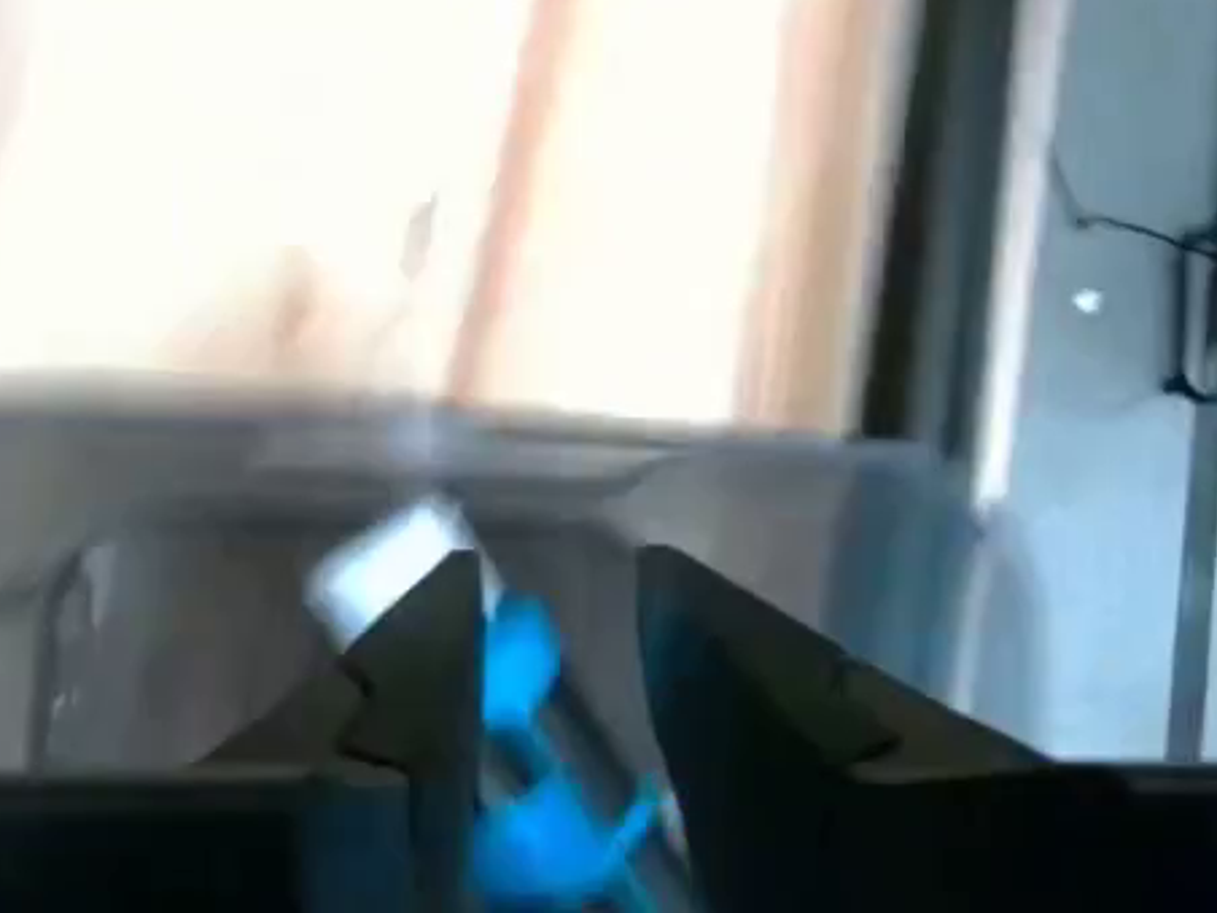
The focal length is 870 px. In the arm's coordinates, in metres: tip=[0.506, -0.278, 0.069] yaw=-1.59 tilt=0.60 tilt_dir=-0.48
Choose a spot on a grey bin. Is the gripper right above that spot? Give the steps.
Grey bin: pixel (22, 588)
Where the gripper would land: (450, 576)
Error right in the image ≈ -0.076 m
Error up in the image ≈ -0.002 m
Image right, in the arm's axes = (cos(yaw), sin(yaw)) = (cos(-1.59), sin(-1.59)) = (-0.019, -1.000)
Image up, in the arm's axes = (-sin(yaw), cos(yaw)) = (1.000, -0.019)
Move = error right × image right + error up × image up = -0.076 × (-0.019, -1.000) + (-0.002) × (1.000, -0.019) = (-0.001, 0.076) m
New position = tip + move = (0.506, -0.278) + (-0.001, 0.076) = (0.505, -0.202) m
Length of the move = √((-0.001)² + 0.076²) = 0.076 m
Lined up (within 0.02 m)? 0.076 ≥ 0.02, so no
